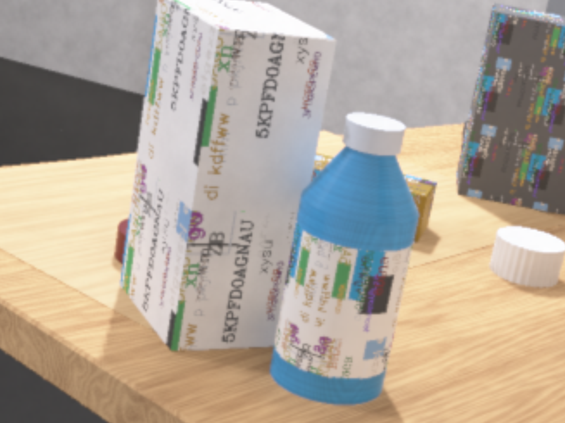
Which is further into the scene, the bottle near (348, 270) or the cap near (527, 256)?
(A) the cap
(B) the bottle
A

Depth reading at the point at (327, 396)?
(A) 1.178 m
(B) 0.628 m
B

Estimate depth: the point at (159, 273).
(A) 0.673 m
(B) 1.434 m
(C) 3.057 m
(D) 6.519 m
A

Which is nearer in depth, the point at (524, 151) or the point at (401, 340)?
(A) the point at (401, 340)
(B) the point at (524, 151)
A

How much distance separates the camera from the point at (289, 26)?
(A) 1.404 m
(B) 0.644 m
B

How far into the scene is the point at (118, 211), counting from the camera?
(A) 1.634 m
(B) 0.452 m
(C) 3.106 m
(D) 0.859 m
D

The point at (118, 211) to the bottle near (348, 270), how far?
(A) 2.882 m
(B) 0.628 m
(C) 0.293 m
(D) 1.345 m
C

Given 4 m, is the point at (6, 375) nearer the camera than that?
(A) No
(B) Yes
B

